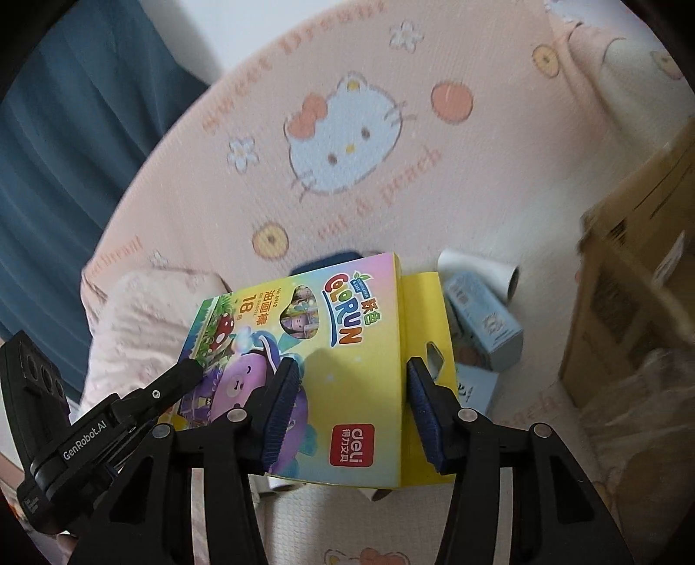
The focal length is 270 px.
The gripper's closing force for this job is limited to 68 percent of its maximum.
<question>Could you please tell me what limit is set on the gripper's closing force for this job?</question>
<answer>The gripper's closing force is limited to 68 percent of its maximum.</answer>
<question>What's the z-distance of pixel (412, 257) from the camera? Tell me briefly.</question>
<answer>About 36.2 centimetres from the camera.</answer>
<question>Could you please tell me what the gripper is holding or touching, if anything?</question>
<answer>A colourful Deli Colorun box</answer>
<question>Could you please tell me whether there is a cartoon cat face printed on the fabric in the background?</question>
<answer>Yes, there is.</answer>
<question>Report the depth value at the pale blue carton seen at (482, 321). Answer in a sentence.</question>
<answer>It's 22.5 centimetres away.</answer>
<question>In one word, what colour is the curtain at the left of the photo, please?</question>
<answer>Blue</answer>
